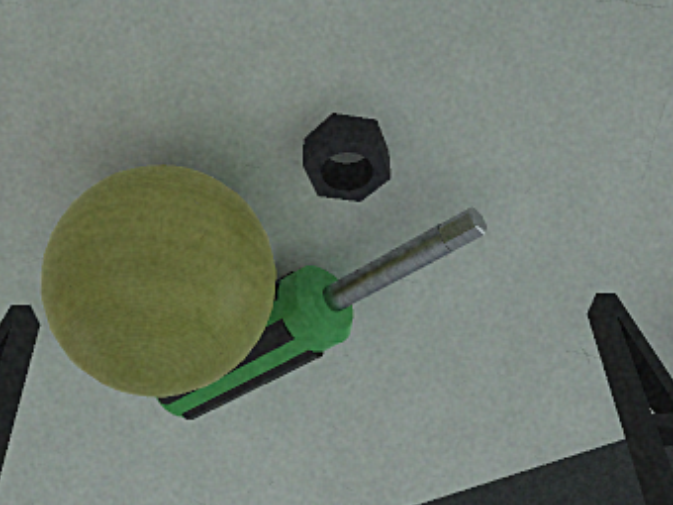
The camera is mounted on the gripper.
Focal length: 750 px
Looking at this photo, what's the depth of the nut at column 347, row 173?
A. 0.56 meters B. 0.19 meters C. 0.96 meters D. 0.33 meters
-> B. 0.19 meters
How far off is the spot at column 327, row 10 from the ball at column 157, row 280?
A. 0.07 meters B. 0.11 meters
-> A. 0.07 meters
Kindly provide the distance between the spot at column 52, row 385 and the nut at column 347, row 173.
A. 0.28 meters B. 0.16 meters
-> B. 0.16 meters
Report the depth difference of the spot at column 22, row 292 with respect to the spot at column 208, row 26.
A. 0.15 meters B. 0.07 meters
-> B. 0.07 meters
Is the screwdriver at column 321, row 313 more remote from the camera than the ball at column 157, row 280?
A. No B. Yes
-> B. Yes
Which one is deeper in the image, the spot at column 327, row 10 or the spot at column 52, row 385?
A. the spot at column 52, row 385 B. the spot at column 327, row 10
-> A. the spot at column 52, row 385
